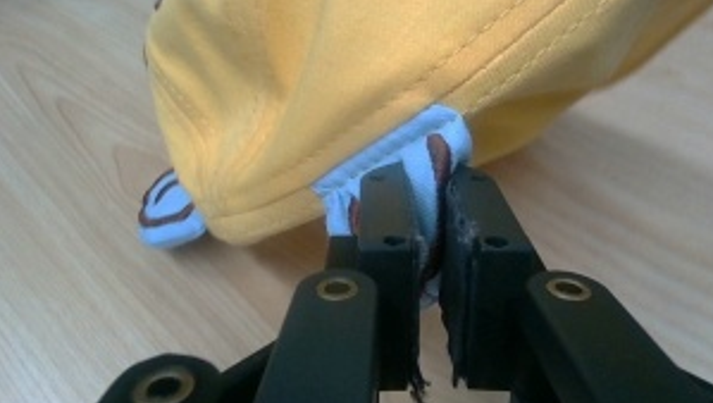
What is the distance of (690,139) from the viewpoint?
237 mm

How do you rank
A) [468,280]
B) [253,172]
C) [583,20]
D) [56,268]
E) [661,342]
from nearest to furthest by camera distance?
1. [468,280]
2. [583,20]
3. [253,172]
4. [661,342]
5. [56,268]

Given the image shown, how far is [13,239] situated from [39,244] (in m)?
0.013

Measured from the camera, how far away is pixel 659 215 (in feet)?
0.692

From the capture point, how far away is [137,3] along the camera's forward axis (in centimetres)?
34.5

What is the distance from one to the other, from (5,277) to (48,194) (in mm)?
44

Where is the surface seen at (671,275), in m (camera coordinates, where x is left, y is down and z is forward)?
(-0.119, 0.028, 0.193)

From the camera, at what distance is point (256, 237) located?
0.490 feet

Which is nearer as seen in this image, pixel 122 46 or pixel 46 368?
pixel 46 368

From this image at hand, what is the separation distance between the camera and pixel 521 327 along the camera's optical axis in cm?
7.6

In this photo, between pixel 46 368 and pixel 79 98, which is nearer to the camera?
pixel 46 368

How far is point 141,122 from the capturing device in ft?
0.875

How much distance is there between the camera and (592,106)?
0.837ft

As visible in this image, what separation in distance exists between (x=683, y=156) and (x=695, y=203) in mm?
29

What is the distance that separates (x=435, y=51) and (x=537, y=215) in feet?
0.462

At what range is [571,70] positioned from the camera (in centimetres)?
10.8

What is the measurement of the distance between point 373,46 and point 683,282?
0.535 feet

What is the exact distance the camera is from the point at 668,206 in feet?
0.700

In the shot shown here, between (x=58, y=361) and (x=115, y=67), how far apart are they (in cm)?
17.7

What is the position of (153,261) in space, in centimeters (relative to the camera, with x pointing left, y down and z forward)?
(8.2, 2.4, 21.2)

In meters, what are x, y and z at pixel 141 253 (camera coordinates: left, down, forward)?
(0.088, 0.021, 0.215)

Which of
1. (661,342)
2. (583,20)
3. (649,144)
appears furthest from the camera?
(649,144)

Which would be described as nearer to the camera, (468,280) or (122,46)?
(468,280)
